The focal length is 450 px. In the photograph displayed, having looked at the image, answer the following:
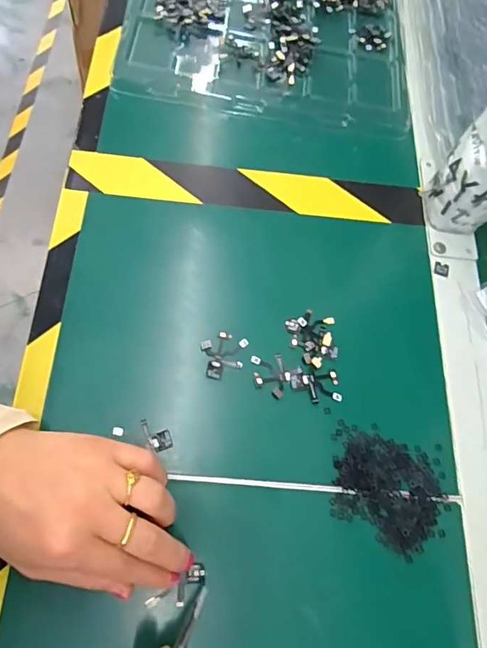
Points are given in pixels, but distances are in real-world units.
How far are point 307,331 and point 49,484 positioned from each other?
199 mm

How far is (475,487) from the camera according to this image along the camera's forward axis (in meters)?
0.319

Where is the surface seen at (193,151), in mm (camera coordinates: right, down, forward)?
(-48, -161, 413)

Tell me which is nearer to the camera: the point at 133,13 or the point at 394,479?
the point at 394,479

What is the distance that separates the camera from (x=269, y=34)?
0.441m

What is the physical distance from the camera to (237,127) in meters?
0.410

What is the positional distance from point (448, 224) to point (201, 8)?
31.6cm

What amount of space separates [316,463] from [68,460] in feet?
0.521

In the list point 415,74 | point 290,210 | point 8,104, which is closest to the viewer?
point 290,210

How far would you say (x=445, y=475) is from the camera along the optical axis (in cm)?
32.0

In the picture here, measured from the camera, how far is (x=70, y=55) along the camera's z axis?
1343 millimetres

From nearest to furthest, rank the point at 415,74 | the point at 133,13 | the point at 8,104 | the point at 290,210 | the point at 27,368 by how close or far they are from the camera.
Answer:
the point at 27,368
the point at 290,210
the point at 133,13
the point at 415,74
the point at 8,104

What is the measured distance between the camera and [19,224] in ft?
3.906

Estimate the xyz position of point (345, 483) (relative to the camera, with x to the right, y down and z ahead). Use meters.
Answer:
(0.065, 0.104, 0.303)

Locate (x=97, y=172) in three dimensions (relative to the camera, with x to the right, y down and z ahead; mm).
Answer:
(-120, -125, 361)

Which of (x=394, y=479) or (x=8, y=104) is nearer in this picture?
(x=394, y=479)

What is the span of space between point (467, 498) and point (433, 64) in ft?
1.264

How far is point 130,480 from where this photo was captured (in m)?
0.242

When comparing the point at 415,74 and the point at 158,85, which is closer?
the point at 158,85

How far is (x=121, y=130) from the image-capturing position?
1.301 feet

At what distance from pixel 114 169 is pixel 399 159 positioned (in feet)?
0.841

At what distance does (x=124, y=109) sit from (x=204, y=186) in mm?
108

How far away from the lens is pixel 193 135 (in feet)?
1.341
